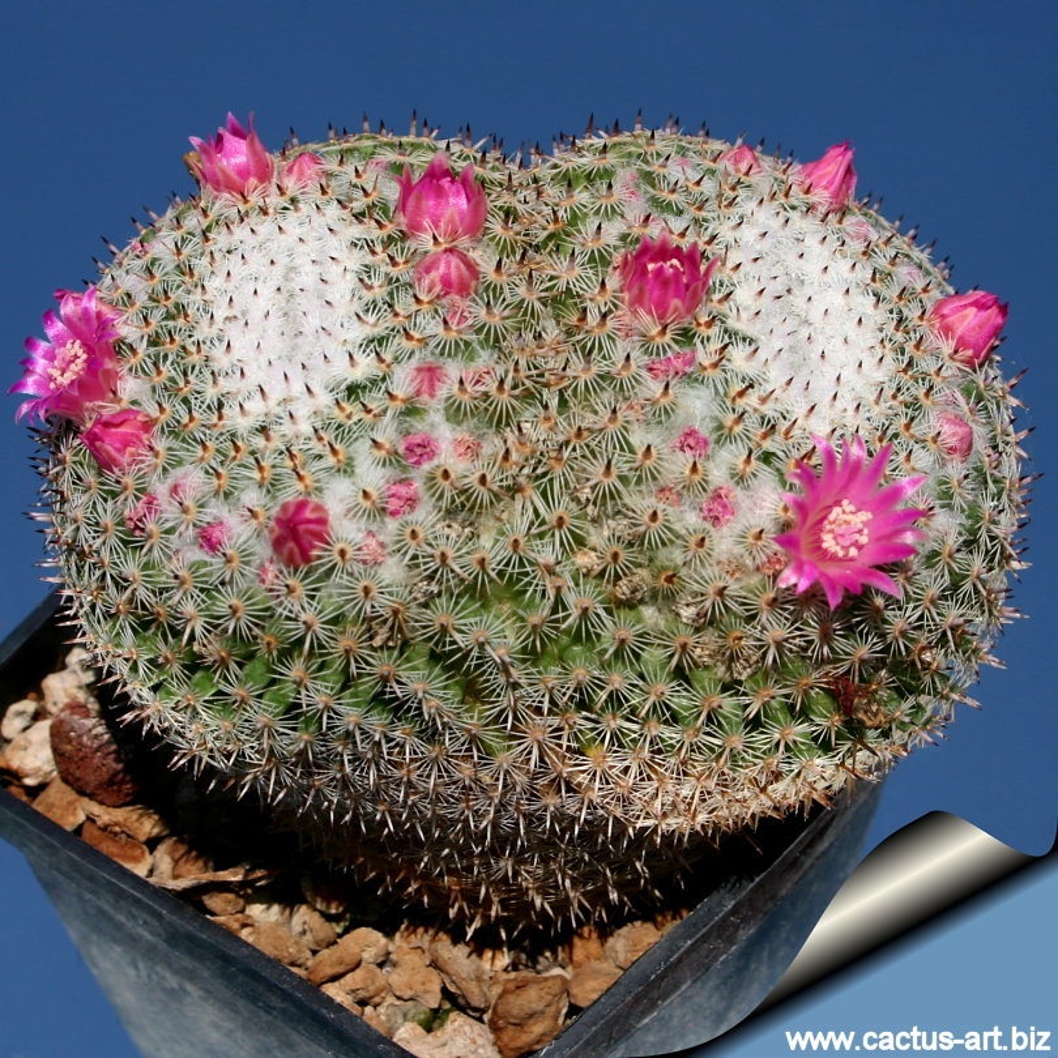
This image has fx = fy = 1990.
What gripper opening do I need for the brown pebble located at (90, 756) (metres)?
0.009 metres
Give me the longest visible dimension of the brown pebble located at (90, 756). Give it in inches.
0.6 inches
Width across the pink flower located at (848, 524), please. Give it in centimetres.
1.7 centimetres
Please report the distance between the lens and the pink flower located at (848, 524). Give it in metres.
0.197 metres
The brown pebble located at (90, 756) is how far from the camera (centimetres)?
26.6 centimetres
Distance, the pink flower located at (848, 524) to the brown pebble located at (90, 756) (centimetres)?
11.8 centimetres
